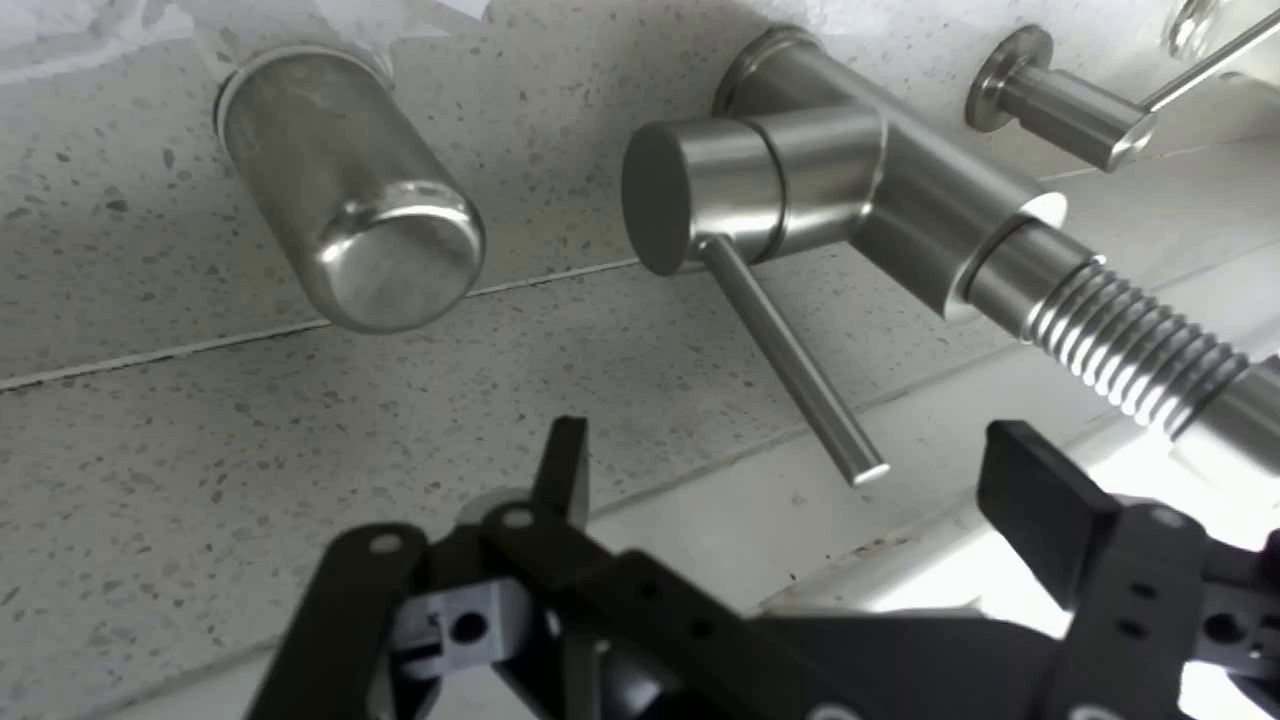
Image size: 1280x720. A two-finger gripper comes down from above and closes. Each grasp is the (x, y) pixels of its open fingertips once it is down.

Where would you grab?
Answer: [[233, 258], [474, 132]]

